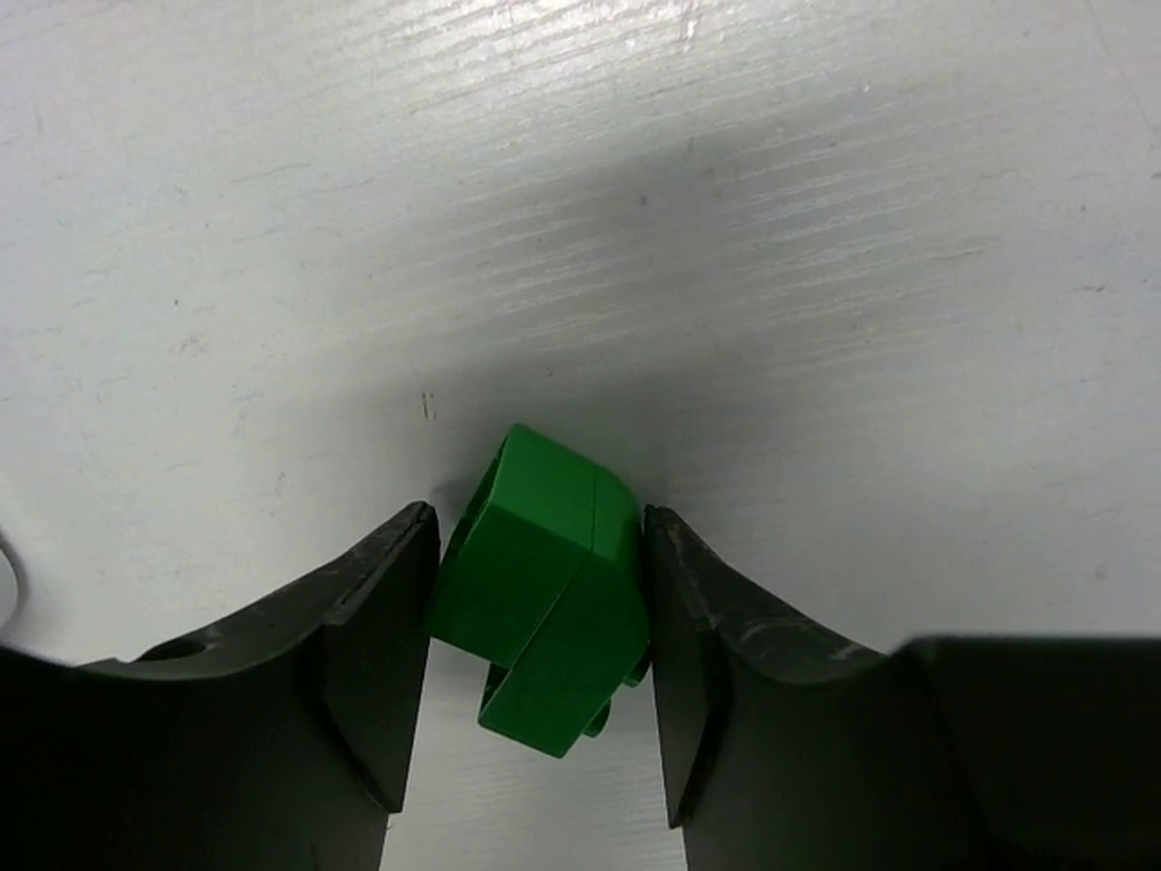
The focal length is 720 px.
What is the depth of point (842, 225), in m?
0.123
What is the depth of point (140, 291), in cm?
14.0
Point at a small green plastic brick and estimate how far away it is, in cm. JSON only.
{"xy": [546, 581], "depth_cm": 12.5}
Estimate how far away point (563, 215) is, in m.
0.127
